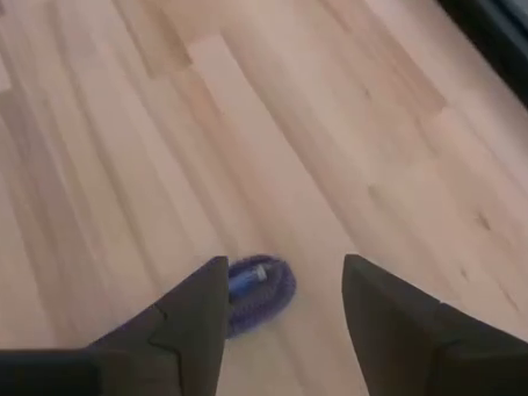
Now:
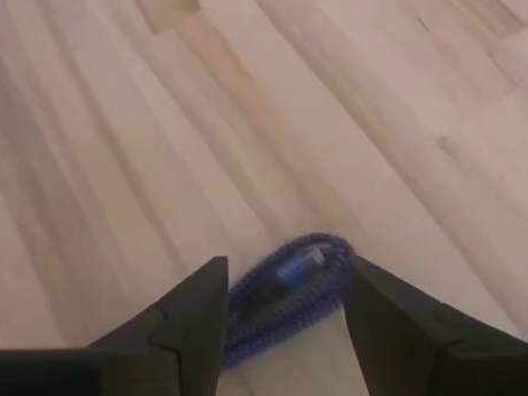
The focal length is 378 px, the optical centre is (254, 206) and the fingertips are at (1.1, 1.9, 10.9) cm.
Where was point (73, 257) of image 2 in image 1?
[67, 262]
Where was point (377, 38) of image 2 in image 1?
[329, 101]
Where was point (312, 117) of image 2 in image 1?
[271, 160]
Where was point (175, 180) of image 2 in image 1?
[157, 203]
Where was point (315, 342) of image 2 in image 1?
[255, 341]
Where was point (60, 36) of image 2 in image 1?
[73, 73]
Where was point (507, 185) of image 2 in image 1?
[419, 230]
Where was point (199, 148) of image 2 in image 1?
[178, 178]
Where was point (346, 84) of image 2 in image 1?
[300, 134]
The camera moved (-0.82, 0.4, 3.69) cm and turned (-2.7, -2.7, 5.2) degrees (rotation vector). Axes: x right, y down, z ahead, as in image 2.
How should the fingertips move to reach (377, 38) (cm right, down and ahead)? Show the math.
Match in image 1: (329, 101)
Lens distortion: small
Without the rotation = (329, 101) rotated by (2.7, 2.7, -5.2) degrees = (338, 73)
Parallax in x = 338 - 377 = -39 px
Pixels from centre = 338 - 254 = 84 px
Depth = (focal length · move right - pixels from centre · move ahead) / parallax = (378 · (-0.82) - 84 · 3.69) / (-39) = (-309.96 - 309.96) / (-39) = -619.92 / (-39) = 15.9 cm
Right of the camera = (x - centre x) · depth / focal length = (377 - 254) · 15.9 / 378 = 5.2 cm
Down from the camera = (y - centre y) · depth / focal length = (38 - 206) · 15.9 / 378 = -7.1 cm
Offset = (right, down, depth) - fingertips = (5.2, -7.1, 15.9) - (1.1, 1.9, 10.9) = (4.1, -9.0, 5.0) cm
Between the fingers? no
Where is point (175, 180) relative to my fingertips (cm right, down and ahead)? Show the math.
Match in image 1: (157, 203)
Lens distortion: small, but the shift is too small to rely on once the turn is undone
Depth by eye ≈ 15.5 cm
Right of the camera = (x - centre x) · depth / focal length = (175 - 254) · 15.5 / 378 = -3.2 cm
Down from the camera = (y - centre y) · depth / focal length = (180 - 206) · 15.5 / 378 = -1.1 cm
Offset = (right, down, depth) - fingertips = (-3.2, -1.1, 15.5) - (1.1, 1.9, 10.9) = (-4.3, -3.0, 4.6) cm
Between the fingers? no
